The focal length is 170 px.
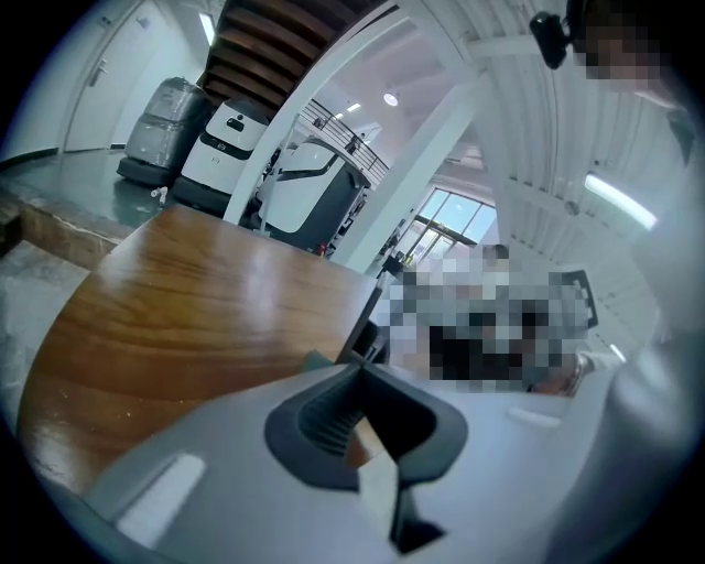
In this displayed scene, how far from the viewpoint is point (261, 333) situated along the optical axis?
0.692 ft

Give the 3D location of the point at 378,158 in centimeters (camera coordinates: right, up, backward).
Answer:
(76.6, 399.0, -455.6)

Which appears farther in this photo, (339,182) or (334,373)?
(339,182)

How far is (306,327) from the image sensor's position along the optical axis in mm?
279

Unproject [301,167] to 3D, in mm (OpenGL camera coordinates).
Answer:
(-387, 838, -1042)

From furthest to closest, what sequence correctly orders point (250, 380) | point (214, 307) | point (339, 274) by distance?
point (339, 274) → point (214, 307) → point (250, 380)

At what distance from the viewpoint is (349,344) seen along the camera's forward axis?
0.471 feet

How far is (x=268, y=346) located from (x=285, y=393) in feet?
0.534

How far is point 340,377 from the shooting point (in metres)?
0.086

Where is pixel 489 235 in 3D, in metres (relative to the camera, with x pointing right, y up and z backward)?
(4.015, 1.416, -4.045)

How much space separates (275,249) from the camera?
45.6 centimetres

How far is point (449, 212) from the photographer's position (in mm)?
4936

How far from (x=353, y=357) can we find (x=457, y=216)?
20.202 feet

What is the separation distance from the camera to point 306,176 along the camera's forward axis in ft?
3.540

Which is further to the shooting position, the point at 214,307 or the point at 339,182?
the point at 339,182

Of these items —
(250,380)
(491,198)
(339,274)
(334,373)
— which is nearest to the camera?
(334,373)

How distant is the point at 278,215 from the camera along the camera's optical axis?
3.766ft

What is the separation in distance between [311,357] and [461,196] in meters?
6.542

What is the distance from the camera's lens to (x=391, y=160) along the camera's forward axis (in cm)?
446.6

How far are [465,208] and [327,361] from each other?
6259 mm

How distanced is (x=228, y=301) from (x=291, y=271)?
0.668 feet

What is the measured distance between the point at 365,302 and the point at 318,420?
465mm

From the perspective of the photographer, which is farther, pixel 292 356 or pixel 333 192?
pixel 333 192
